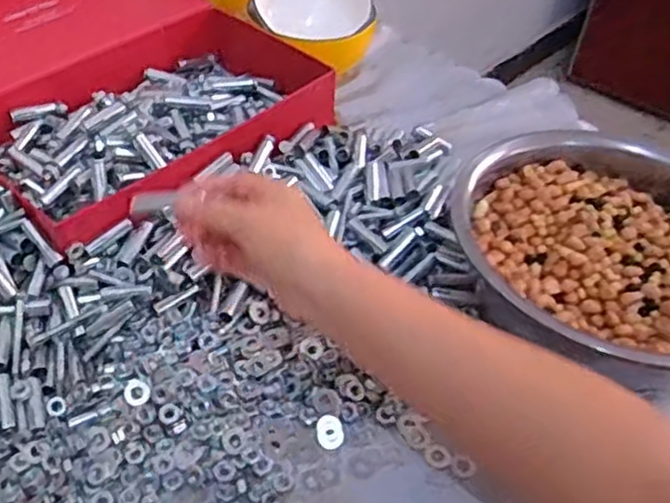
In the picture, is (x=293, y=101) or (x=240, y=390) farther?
(x=293, y=101)

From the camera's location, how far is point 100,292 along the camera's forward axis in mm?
513

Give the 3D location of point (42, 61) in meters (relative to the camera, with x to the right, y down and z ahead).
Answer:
(-0.277, -0.179, 0.650)

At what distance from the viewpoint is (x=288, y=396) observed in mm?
488

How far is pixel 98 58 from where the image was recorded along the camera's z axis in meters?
0.669

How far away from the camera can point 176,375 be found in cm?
47.9

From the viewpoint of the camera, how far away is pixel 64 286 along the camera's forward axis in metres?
0.508

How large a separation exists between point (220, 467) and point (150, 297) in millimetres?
139

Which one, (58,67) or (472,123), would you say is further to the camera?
(472,123)

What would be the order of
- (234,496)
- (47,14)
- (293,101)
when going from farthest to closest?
(47,14) > (293,101) > (234,496)

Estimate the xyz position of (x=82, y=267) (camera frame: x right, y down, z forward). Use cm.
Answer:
(-18.8, 1.2, 51.4)

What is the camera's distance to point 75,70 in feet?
2.149

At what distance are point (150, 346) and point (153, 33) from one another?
352 mm

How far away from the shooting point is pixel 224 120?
637 millimetres

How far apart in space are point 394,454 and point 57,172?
323 millimetres

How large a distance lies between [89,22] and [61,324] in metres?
0.358

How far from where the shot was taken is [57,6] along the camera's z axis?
0.711m

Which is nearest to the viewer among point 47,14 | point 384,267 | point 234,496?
point 234,496

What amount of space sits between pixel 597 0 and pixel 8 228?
2.309 metres

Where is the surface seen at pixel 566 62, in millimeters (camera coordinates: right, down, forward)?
(743, -615, 2407)

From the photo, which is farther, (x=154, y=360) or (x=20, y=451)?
(x=154, y=360)

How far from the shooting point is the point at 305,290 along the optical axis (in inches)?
16.19

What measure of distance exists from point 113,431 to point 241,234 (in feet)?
0.504
